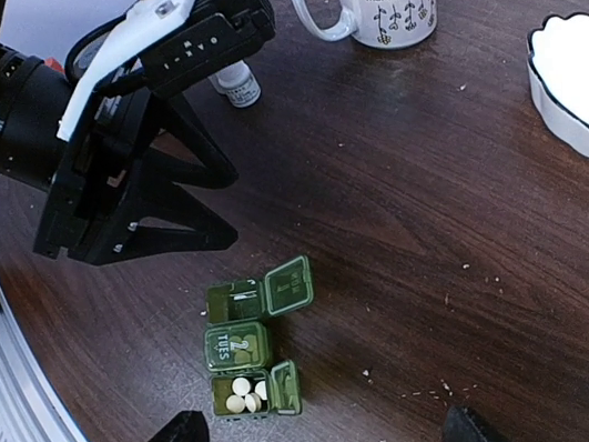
What's the camera's distance to the patterned mug @ 381,1?
around 262 mm
What's the camera's distance to the spot at pixel 122,34?
around 120 mm
What's the camera's distance to the small white bottle @ 236,82?
around 308 mm
What's the camera's distance to the small dark-green pill box @ 250,351?
around 213 mm
What's the camera's distance to the spot at pixel 537,404?
around 167 mm
What's the camera's distance to the spot at pixel 527,204?
around 219 mm
What's the camera's distance to the spot at pixel 56,348?
around 293 mm
